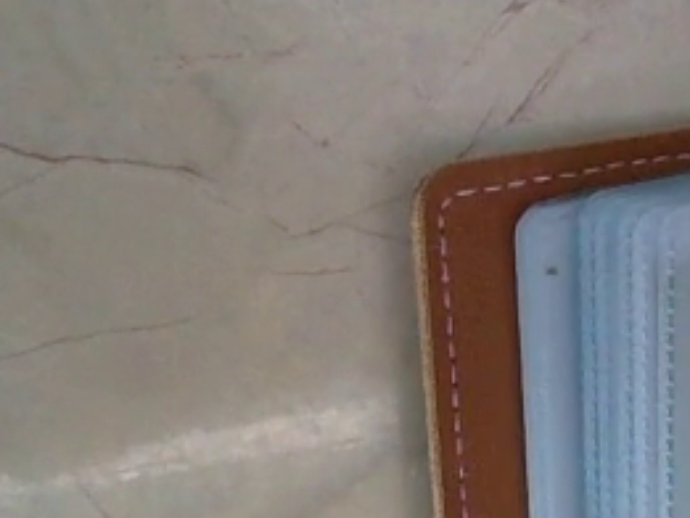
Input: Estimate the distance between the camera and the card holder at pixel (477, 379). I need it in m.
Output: ~0.118 metres.
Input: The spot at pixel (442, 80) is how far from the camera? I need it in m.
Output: ~0.113 metres.
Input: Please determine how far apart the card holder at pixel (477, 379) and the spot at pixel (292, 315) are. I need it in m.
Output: ~0.022 metres.
